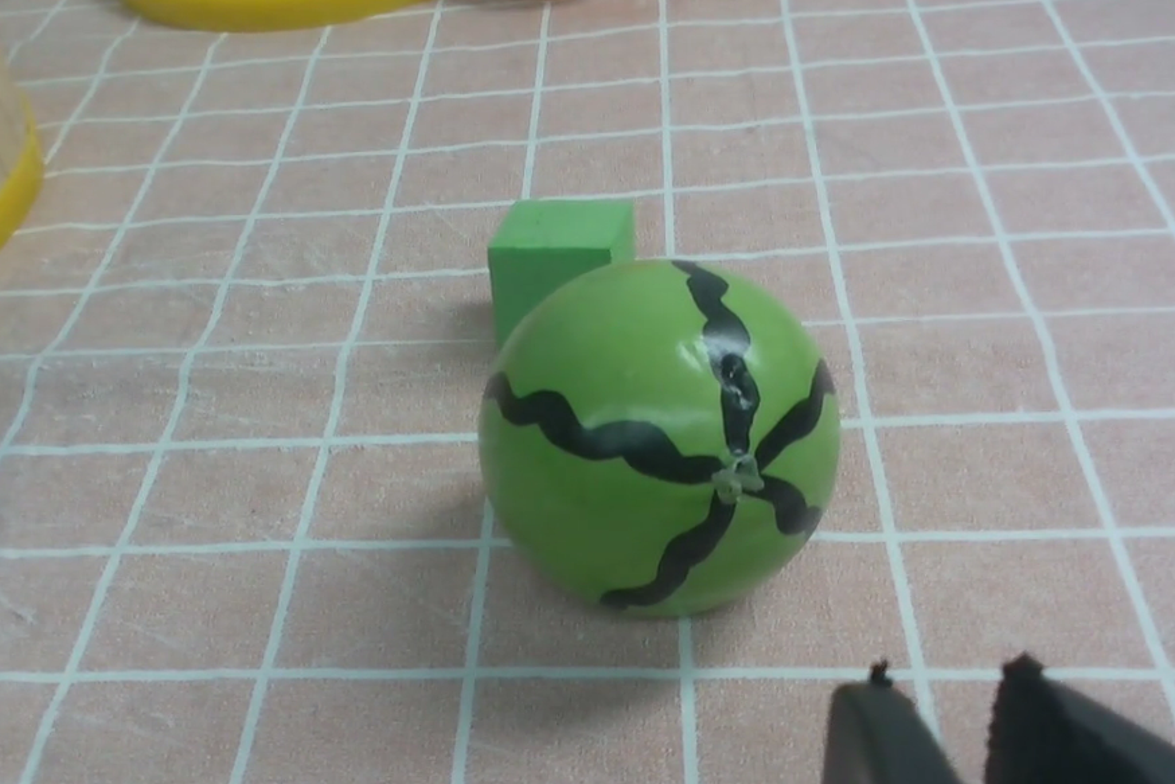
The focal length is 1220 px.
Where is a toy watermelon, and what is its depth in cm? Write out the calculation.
Location: (660, 397)
Opposite edges: (491, 377), (830, 497)
Apparent size = √((830 − 491)² + (497 − 377)²) = 360 px
Physical size ≈ 7.4 cm
Distance = focal length × physical size / apparent size = 1220 × 7.4 / 360 = 25.1 cm
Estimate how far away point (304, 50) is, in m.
0.525
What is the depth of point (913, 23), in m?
0.469
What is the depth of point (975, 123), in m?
0.414
